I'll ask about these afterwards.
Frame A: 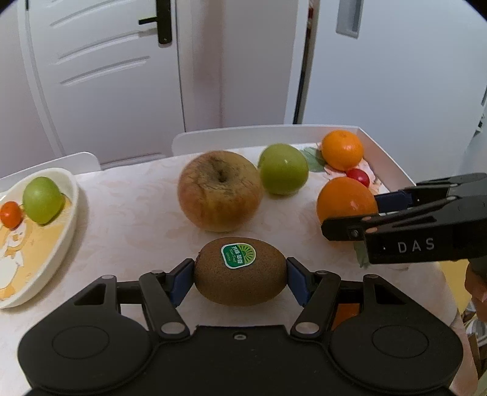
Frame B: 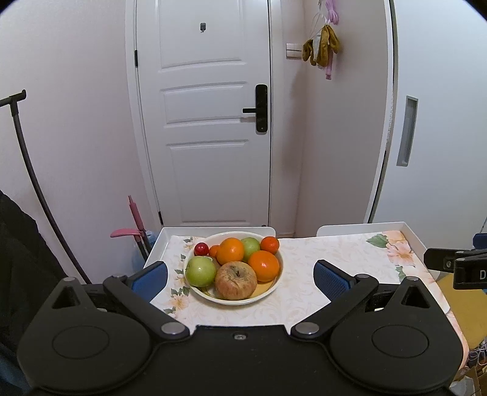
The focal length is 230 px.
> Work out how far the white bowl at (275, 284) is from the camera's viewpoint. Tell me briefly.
Somewhere near 378 millimeters.
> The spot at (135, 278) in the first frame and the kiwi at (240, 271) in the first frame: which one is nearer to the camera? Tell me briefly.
The kiwi at (240, 271) in the first frame, I think.
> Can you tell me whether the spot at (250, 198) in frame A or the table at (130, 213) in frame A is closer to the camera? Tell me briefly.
Going with the spot at (250, 198) in frame A.
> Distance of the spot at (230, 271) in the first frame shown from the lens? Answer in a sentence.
I'd say 125 millimeters.
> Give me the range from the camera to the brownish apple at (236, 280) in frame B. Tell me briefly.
About 352 millimeters from the camera.
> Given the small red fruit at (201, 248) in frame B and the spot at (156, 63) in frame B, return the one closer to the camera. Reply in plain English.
Going with the small red fruit at (201, 248) in frame B.
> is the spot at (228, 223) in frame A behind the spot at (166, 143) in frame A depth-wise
No
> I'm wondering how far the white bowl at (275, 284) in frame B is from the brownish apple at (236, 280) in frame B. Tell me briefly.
Somewhere around 75 millimeters.
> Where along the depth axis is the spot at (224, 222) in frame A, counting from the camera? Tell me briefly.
About 175 millimeters from the camera.
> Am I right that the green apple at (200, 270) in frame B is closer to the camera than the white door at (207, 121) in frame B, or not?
Yes
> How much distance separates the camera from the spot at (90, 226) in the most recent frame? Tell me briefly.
Somewhere near 815 millimeters.
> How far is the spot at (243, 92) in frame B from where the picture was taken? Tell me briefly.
About 1123 millimeters from the camera.
